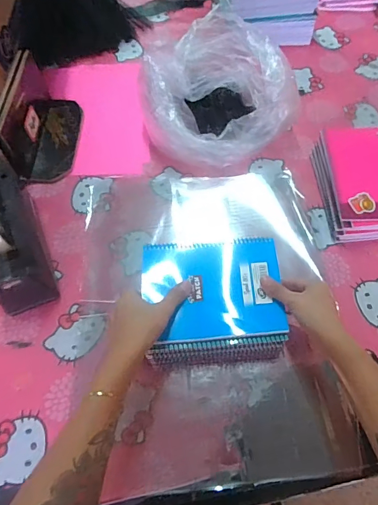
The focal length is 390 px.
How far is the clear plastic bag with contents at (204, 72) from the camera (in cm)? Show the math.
Opposite edges: (151, 142), (283, 53)
True size ≈ 29.2 cm
Size in the image = √((283 - 151)² + (142 - 53)²) = 159 px
Depth = focal length × true size / size in the image = 390 × 29.2 / 159 = 71.6 cm
